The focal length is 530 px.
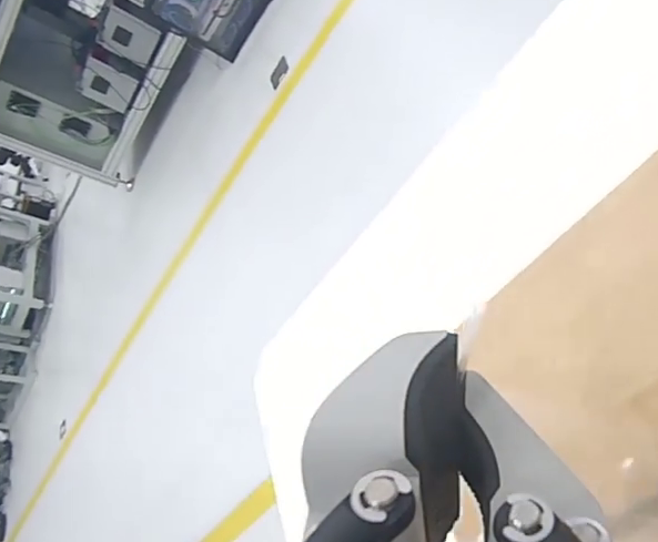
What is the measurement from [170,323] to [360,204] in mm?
1373

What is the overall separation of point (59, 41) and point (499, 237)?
3678 mm

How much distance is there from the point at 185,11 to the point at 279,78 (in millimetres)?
677

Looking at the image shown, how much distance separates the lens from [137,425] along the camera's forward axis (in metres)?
2.76

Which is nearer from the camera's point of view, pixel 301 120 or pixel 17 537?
pixel 301 120

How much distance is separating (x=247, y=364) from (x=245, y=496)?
1.564ft

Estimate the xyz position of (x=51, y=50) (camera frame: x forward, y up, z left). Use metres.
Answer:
(3.501, 1.183, 1.489)

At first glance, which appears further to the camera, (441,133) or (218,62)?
(218,62)

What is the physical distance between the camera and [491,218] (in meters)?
0.48

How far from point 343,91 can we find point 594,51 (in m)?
1.63

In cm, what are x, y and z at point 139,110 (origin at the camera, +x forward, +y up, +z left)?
(346.3, 87.4, 103.1)

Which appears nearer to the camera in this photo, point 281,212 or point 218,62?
point 281,212

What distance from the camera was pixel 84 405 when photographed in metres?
3.49

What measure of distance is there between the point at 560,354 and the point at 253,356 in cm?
186.9

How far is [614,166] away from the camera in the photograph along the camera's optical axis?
1.280 ft

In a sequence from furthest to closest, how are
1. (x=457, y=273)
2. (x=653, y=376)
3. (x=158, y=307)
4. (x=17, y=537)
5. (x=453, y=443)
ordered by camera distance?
1. (x=17, y=537)
2. (x=158, y=307)
3. (x=457, y=273)
4. (x=653, y=376)
5. (x=453, y=443)

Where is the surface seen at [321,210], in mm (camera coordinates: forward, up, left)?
(1911, 201, 21)

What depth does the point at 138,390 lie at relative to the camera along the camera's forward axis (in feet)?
9.38

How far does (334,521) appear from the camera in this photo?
0.09m

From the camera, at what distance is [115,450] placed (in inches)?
114.18

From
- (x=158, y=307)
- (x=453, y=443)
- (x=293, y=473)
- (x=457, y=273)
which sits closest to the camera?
(x=453, y=443)

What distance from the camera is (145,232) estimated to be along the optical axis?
3341mm

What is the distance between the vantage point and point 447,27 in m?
1.64
